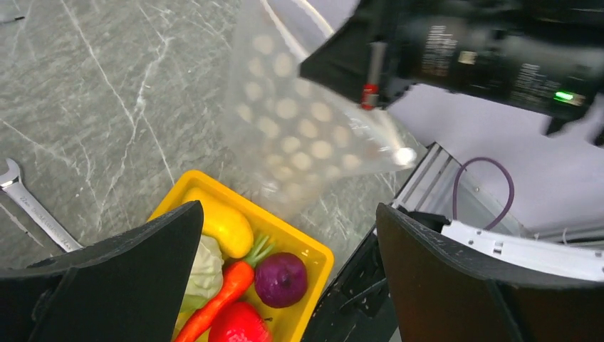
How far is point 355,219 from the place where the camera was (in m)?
0.55

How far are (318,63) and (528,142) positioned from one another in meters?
0.47

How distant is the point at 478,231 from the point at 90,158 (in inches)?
21.56

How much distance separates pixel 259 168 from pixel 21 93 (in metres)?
0.37

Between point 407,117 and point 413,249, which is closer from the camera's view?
point 413,249

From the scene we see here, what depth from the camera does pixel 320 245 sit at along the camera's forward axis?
17.60 inches

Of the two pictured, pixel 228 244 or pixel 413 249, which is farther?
pixel 228 244

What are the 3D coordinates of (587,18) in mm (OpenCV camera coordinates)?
(134, -72, 143)

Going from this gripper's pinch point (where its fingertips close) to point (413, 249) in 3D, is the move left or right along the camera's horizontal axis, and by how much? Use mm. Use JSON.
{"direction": "right", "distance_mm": 42}

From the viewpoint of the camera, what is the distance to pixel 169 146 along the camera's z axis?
493 millimetres

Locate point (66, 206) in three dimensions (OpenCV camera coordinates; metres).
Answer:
(-0.324, 0.047, 0.420)

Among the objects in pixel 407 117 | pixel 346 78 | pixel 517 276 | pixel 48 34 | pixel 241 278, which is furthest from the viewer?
pixel 407 117

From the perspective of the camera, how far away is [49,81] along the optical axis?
0.47m

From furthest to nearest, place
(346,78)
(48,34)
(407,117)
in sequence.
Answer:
(407,117), (48,34), (346,78)

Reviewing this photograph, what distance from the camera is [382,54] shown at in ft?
0.67

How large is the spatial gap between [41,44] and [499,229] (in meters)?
0.91

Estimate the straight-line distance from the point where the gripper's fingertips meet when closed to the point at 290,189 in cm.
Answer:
32.2

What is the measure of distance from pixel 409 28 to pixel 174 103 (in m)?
0.43

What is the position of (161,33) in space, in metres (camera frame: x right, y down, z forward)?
(-0.259, -0.259, 0.564)

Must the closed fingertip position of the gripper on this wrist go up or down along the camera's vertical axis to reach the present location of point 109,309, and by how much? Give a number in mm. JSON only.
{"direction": "down", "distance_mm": 17}

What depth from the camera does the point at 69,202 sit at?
42.3cm

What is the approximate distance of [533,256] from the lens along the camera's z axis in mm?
333

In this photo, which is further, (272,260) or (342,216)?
(342,216)

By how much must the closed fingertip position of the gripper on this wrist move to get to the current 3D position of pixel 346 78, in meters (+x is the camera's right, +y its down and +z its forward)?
(0.044, -0.096, 0.106)

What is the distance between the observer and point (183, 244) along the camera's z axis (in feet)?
0.41

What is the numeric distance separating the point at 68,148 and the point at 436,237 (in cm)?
52.2

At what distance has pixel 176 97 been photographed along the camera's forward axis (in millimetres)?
527
